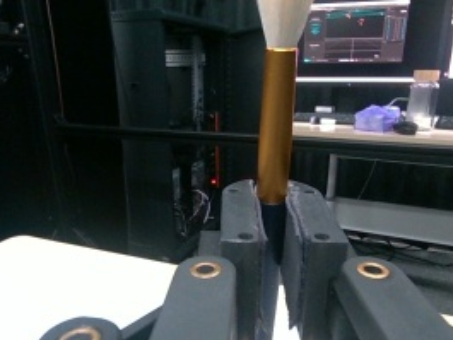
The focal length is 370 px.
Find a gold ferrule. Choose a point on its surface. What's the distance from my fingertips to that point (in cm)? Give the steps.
Where the fingertips would meet: pixel (267, 226), depth ~ 11.2 cm
Gold ferrule: pixel (281, 57), depth ~ 8.9 cm
Forward = object depth - fingertip depth = 8.9 - 11.2 = -2.3 cm
Right of the fingertips ~ 0.1 cm
Down from the fingertips ~ -4.2 cm
Straight-line distance = sqrt(forward**2 + right**2 + down**2) = sqrt((-2.3)**2 + 0.1**2 + (-4.2)**2) = 4.8 cm
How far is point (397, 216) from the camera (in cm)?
157.6
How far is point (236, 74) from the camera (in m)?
1.863
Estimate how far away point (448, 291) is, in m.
1.649
